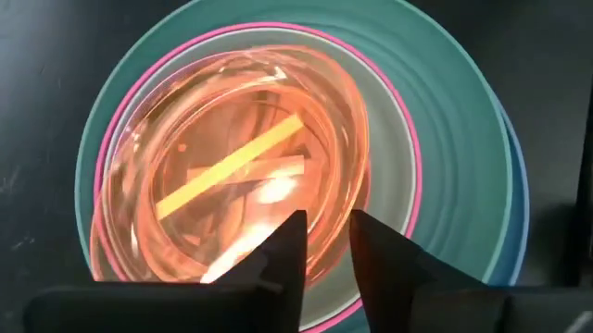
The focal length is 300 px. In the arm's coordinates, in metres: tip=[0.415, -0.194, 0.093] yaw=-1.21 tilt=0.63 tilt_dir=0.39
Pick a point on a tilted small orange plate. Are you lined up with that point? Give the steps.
Tilted small orange plate: pixel (233, 176)
Going straight down, the gripper lands at: (320, 234)
Error right in the image ≈ -0.053 m
Error up in the image ≈ 0.037 m
Image right, in the arm's axes = (cos(yaw), sin(yaw)) = (cos(-1.21), sin(-1.21)) = (0.353, -0.936)
Image up, in the arm's axes = (-sin(yaw), cos(yaw)) = (0.936, 0.353)
Move = error right × image right + error up × image up = -0.053 × (0.353, -0.936) + 0.037 × (0.936, 0.353) = (0.016, 0.063) m
New position = tip + move = (0.415, -0.194) + (0.016, 0.063) = (0.431, -0.131) m
Distance to move = √(0.016² + 0.063²) = 0.065 m
Lined up (within 0.02 m)? 0.065 ≥ 0.02, so no
